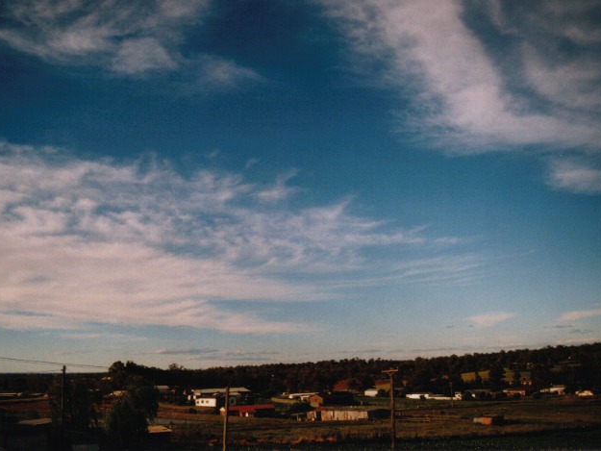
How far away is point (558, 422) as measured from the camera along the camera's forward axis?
54479 mm

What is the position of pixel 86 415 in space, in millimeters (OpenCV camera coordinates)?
(-19276, 17124, 44495)

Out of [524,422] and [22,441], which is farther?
[524,422]

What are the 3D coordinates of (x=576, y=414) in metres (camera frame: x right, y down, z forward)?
(32.56, 22.41, 60.15)

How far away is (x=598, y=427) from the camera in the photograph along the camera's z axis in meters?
51.6

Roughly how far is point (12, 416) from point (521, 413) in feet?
188

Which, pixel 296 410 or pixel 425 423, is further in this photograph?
pixel 296 410

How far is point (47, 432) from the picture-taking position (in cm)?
2868

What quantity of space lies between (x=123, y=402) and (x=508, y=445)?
32.8 metres

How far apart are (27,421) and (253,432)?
75.8 ft

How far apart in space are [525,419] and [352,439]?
24712 millimetres

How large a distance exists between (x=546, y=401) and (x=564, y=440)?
38824 mm

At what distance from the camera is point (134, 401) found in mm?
44184

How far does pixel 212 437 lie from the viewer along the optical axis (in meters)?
46.5

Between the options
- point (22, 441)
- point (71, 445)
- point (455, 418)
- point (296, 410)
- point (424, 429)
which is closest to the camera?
point (22, 441)

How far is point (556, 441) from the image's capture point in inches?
1664

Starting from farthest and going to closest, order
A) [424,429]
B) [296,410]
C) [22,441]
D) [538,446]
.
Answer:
[296,410] > [424,429] > [538,446] > [22,441]

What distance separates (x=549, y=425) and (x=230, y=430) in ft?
108

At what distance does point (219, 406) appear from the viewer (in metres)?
77.5

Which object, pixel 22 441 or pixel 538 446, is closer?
pixel 22 441

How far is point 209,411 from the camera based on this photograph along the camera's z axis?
76183 mm

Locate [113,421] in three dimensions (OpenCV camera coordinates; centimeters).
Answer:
(-1611, 1694, 4280)

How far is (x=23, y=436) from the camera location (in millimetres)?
27152
